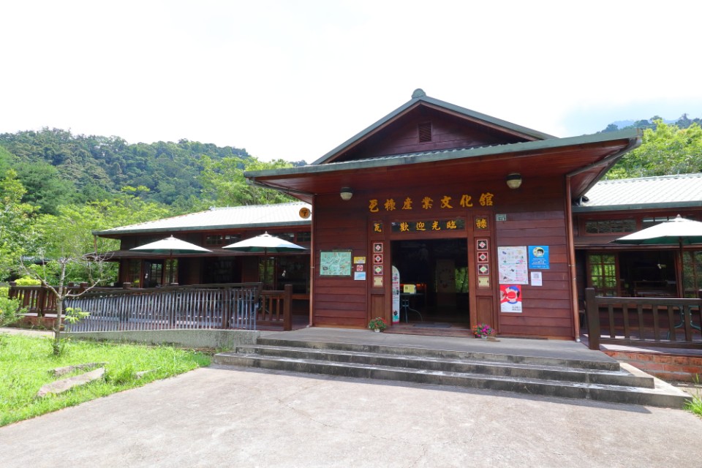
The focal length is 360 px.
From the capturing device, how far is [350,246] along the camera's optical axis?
7750mm

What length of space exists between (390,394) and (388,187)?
425 cm

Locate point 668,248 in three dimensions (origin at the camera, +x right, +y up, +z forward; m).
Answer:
(6.78, -0.30, 7.74)

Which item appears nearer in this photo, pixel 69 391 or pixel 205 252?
pixel 69 391

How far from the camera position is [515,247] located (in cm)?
660

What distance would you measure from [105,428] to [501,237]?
6345mm

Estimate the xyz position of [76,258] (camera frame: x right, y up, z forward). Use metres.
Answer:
(-7.53, -0.67, 9.96)

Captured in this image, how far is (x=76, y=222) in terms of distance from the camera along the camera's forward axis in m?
21.2

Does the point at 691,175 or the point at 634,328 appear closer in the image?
the point at 634,328

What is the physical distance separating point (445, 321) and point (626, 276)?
15.7ft

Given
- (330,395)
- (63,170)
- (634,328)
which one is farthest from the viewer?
(63,170)

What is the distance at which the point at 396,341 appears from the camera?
6.12 metres

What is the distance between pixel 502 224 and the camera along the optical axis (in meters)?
6.72

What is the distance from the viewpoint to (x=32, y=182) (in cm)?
3050

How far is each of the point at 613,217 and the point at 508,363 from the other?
582cm

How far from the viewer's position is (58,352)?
654cm

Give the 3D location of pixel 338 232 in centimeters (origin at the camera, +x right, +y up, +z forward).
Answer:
(-28, 2, 790)

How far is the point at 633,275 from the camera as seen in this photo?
9164 mm

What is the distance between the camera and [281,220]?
11.8 meters

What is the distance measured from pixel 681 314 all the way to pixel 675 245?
2251 millimetres

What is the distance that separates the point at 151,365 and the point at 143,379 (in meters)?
0.66

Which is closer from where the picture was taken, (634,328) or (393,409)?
(393,409)

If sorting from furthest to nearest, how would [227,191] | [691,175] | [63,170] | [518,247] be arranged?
1. [63,170]
2. [227,191]
3. [691,175]
4. [518,247]
